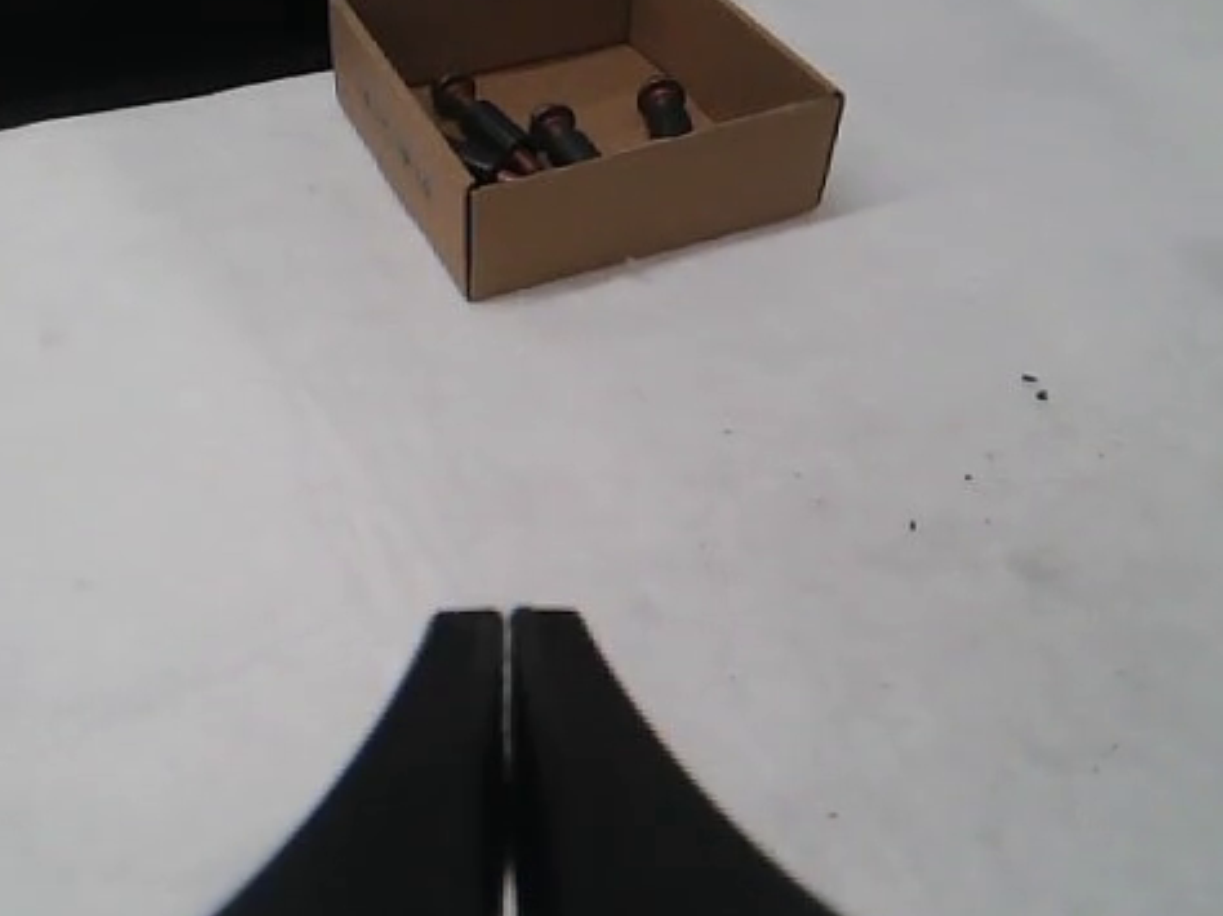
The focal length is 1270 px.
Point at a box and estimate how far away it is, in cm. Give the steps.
Position in the image: (646, 210)
Edges: (371, 157), (792, 52)
Size in the image = √((792 - 371)² + (157 - 52)²) = 434 px
True size ≈ 16.8 cm
Distance = focal length × true size / size in the image = 1270 × 16.8 / 434 = 49.2 cm
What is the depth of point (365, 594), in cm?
35.5
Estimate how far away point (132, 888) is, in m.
0.293
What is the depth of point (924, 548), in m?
0.370
